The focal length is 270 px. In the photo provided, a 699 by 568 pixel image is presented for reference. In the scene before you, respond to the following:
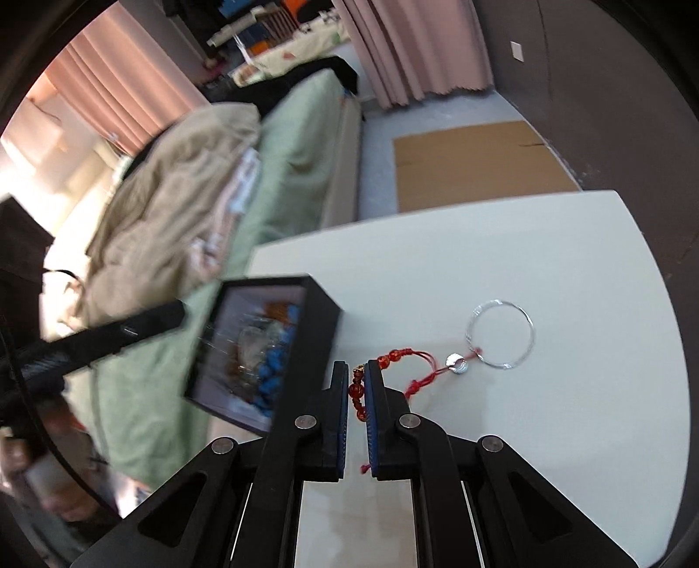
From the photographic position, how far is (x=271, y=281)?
0.23 meters

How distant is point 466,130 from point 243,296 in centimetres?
122.1

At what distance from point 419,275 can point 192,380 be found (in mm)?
224

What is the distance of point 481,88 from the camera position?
40.37 inches

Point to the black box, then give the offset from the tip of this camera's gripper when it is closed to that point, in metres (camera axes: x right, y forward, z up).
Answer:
(315,345), offset (-0.030, 0.074, 0.002)

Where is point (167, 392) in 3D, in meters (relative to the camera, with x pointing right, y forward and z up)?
(-0.256, 0.291, -0.126)

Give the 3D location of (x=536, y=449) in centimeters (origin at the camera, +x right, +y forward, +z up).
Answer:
(12.1, 12.6, -9.8)

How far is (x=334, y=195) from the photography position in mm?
680

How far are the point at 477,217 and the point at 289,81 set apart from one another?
3.500 ft

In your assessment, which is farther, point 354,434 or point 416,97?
point 416,97

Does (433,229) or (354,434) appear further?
(433,229)

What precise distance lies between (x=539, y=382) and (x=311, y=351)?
16.9 centimetres

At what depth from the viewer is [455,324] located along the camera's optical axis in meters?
0.19

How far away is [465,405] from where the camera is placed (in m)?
0.16

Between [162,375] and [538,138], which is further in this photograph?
[538,138]

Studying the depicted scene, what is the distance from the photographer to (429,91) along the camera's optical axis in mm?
1147

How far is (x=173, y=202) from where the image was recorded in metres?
0.44

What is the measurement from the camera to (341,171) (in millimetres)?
761
